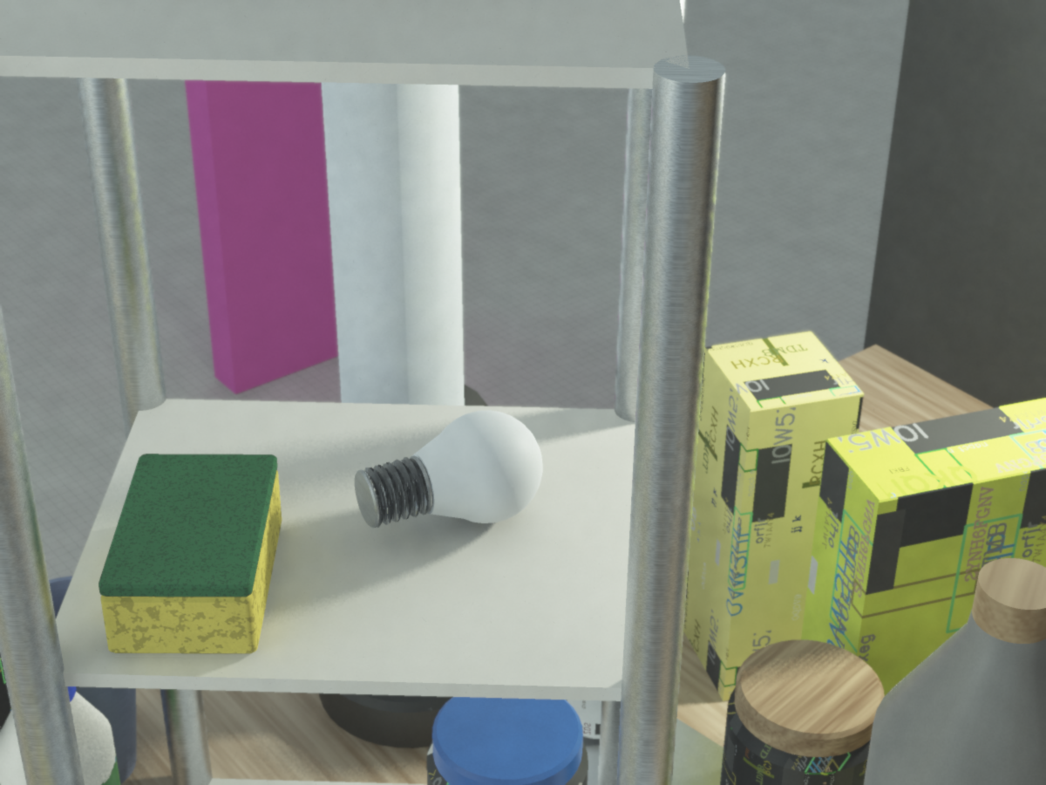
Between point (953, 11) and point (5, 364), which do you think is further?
point (953, 11)

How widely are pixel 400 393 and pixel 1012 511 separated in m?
0.314

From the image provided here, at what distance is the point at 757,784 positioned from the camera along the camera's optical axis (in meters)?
0.838

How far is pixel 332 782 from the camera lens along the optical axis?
0.967 meters

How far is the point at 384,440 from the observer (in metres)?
0.806

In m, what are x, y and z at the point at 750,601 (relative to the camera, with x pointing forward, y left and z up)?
(0.998, -0.130, -0.120)

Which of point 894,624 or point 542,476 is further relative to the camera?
point 894,624

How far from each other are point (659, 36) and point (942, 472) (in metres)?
0.379

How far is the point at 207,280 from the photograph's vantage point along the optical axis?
2.697 metres

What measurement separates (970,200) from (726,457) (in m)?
0.401

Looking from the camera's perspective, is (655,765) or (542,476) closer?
(655,765)

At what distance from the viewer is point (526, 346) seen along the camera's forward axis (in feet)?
9.504

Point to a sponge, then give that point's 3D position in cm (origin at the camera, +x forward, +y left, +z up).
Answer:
(193, 555), at (67.5, 12.8, -6.3)

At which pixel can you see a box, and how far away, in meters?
(759, 493), 0.957 meters

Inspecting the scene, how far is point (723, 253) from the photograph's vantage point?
10.445ft

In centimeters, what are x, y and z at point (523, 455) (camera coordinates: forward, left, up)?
(73.0, 0.0, -2.6)

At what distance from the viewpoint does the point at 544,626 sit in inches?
27.37

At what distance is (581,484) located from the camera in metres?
0.778

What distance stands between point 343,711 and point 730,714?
0.254 meters
